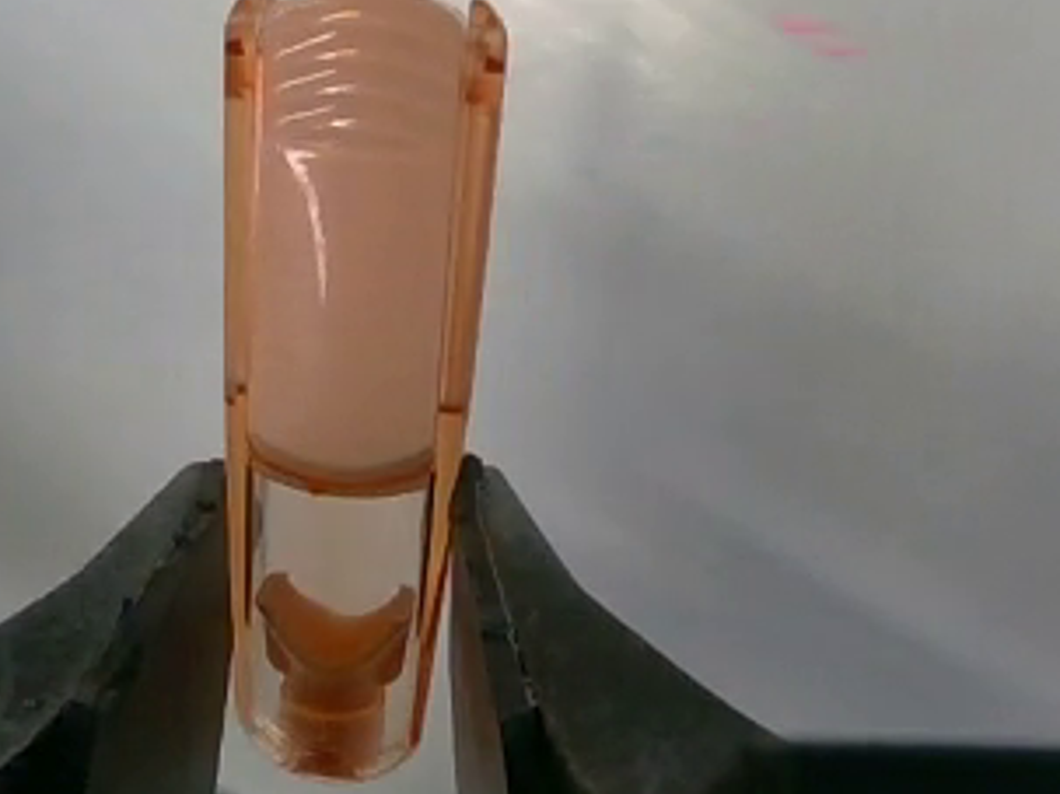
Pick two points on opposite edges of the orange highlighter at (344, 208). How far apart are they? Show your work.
Real size ≈ 2.5 cm
Endpoints: (225, 208), (491, 208)
Size in the image = 491 - 225 = 266 px
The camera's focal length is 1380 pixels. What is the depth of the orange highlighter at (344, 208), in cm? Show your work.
Distance from the camera = focal length * real size / size in the image = 1380 * 2.5 / 266 = 13.0 cm
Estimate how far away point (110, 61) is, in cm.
25.3
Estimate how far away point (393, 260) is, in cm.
12.9
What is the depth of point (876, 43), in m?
0.220
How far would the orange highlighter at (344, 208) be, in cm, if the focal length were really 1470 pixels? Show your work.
Distance from the camera = focal length * real size / size in the image = 1470 * 2.5 / 266 = 13.8 cm
